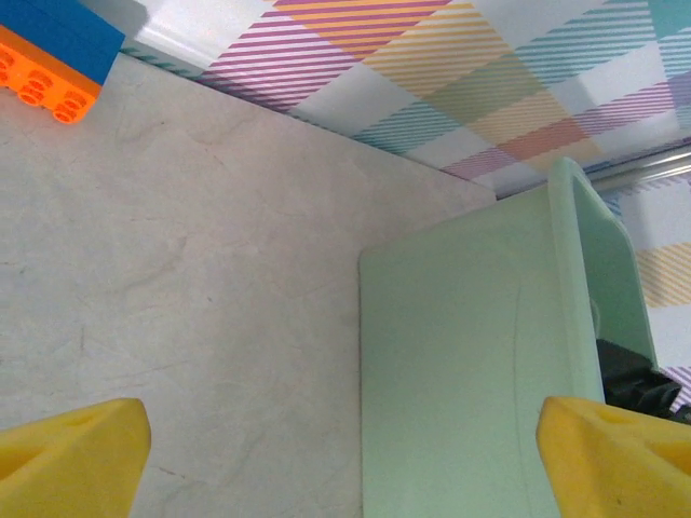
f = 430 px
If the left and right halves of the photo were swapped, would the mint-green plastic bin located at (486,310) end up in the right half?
no

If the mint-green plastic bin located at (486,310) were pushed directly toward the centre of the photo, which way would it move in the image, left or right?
left

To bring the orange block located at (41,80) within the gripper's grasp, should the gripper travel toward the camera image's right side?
no

